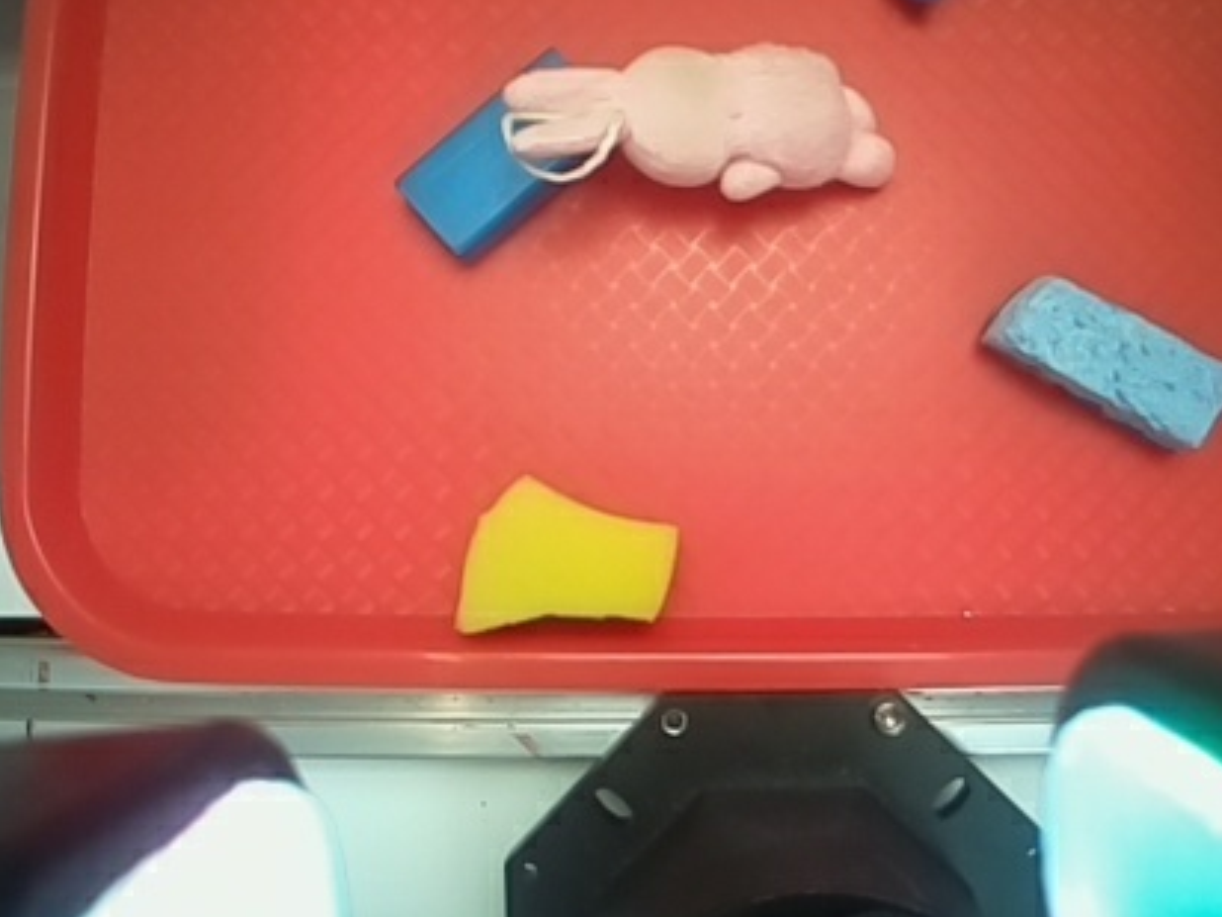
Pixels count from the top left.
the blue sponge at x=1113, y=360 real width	30 millimetres
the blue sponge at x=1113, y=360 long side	70 millimetres
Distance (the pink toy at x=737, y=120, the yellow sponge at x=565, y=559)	125 millimetres
